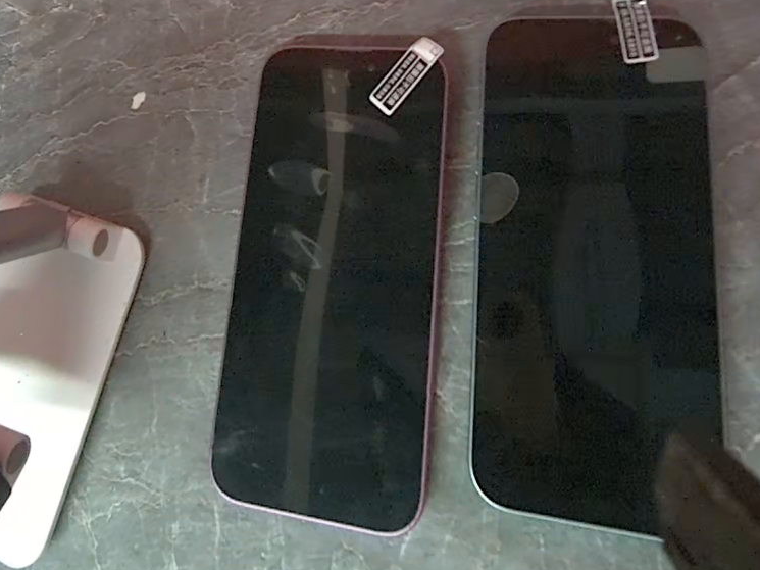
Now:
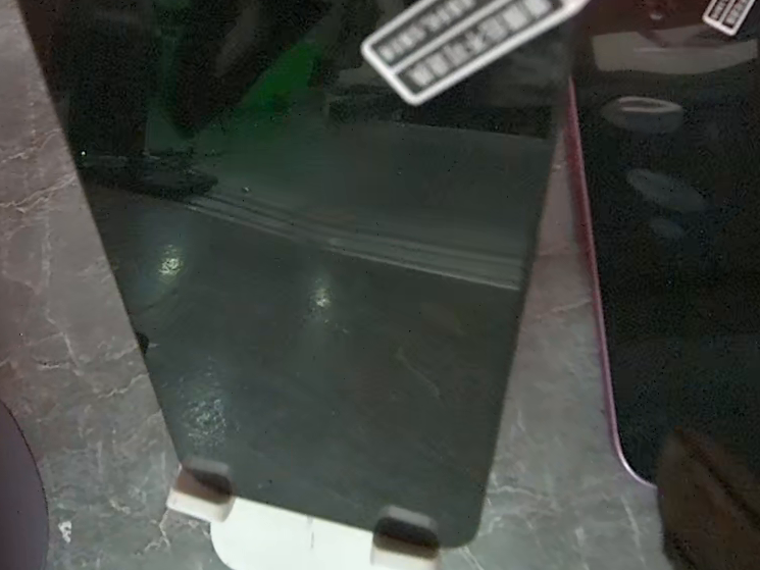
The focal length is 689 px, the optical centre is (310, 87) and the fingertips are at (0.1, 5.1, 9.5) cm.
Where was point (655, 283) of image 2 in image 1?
[272, 327]
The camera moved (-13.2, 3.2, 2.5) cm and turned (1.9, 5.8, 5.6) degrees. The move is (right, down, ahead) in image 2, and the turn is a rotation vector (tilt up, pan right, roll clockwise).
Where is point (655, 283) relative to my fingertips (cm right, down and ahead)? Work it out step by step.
Same point in image 1: (272, 327)
Lens distortion: small
With the camera's turn undone = (272, 327) rotated by (-1.9, -5.8, -5.6) degrees = (226, 361)
Shift in x = 226 - 655 = -429 px
Pixels from centre = 226 - 310 = -84 px
Depth = (focal length * move right - pixels from centre * move ahead) / shift = (689 * (-13.2) - (-84) * 2.5) / (-429) = (-9094.8 - (-210)) / (-429) = -8884.8 / (-429) = 20.7 cm
Right of the camera ≈ 10.4 cm
Down from the camera ≈ 5.5 cm
From the fingertips = (right, down, depth) - fingertips = (10.4, 5.5, 20.7) - (0.1, 5.1, 9.5) = (10.3, 0.4, 11.2) cm
Between the fingers? no
